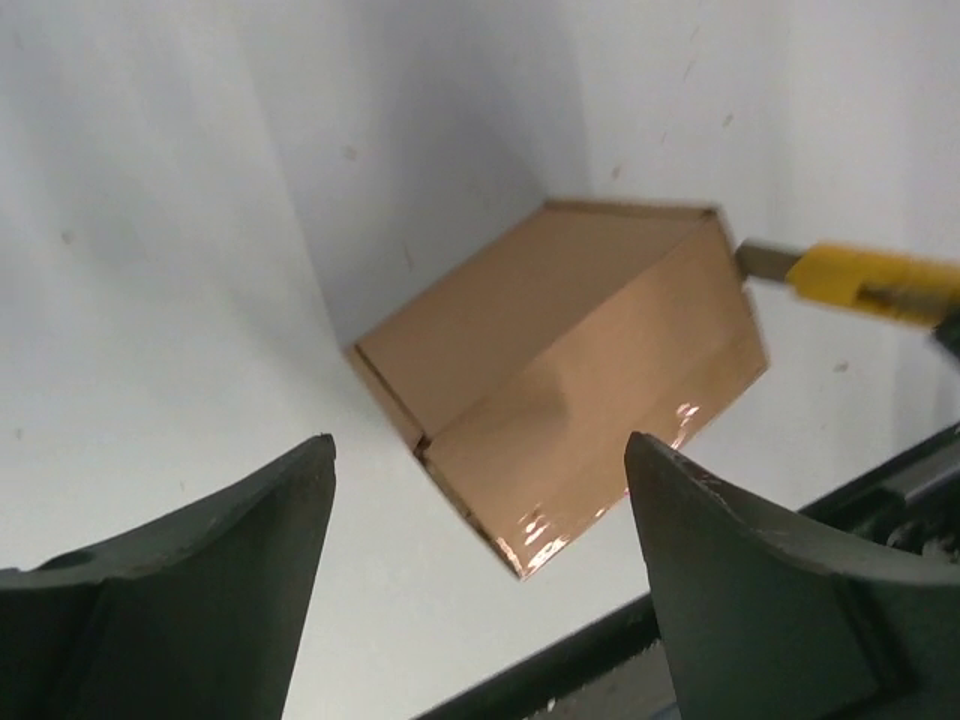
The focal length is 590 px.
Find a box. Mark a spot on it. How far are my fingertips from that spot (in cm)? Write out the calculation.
Where the fingertips would meet: pixel (477, 434), depth ≈ 14.9 cm
Box: pixel (597, 326), depth ≈ 16.5 cm
Ahead = object depth - fingertip depth = 16.5 - 14.9 = 1.6 cm
Right of the fingertips ≈ 3.4 cm
Down from the fingertips ≈ -2.9 cm
Straight-line distance = sqrt(ahead^2 + right^2 + down^2) = sqrt(1.6^2 + 3.4^2 + (-2.9)^2) = 4.7 cm
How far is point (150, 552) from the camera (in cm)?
7.7
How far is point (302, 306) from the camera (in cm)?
22.8
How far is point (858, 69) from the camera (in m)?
0.306
